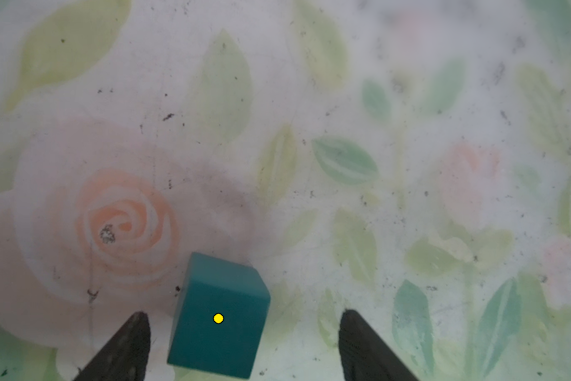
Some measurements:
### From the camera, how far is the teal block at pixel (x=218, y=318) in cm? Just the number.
10.0

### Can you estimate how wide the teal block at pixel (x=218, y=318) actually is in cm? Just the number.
3.2

